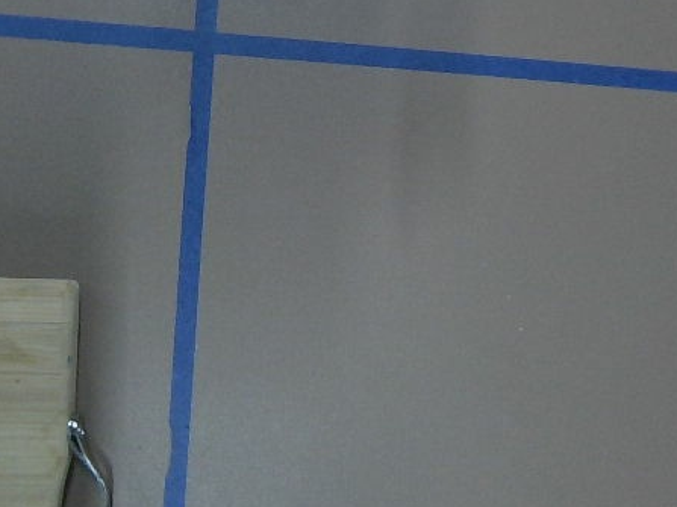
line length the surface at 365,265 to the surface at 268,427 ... 3.6 inches
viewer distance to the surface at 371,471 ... 13.6 inches
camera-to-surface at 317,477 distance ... 13.5 inches
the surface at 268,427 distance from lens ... 13.3 inches
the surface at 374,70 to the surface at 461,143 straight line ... 2.2 inches
